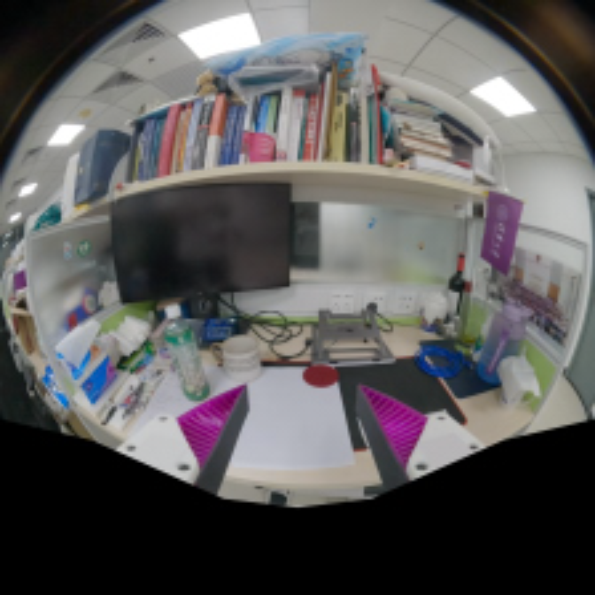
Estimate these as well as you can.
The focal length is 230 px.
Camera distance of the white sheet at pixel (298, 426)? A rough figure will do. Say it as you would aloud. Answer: Thirty-nine centimetres
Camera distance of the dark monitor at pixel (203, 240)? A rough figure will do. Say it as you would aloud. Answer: Sixty centimetres
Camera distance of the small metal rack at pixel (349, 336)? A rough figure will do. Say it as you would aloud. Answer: Sixty-six centimetres
